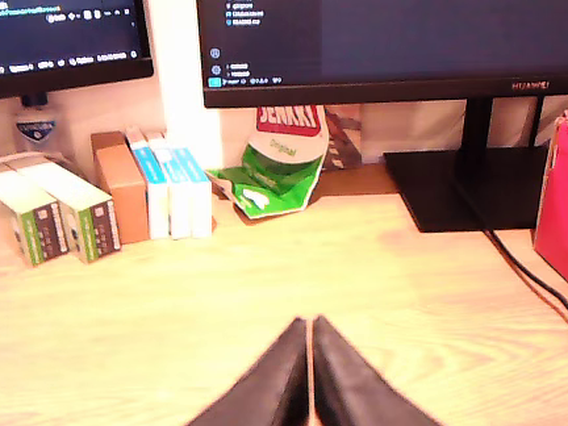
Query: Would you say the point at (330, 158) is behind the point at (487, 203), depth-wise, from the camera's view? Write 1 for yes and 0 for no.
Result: 1
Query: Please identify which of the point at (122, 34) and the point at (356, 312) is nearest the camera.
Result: The point at (356, 312) is closer to the camera.
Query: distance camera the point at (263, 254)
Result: The camera is 43.2 cm from the point at (263, 254).
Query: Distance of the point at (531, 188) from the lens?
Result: Roughly 52.2 cm.
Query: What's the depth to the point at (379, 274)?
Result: The point at (379, 274) sits about 40.5 cm away.
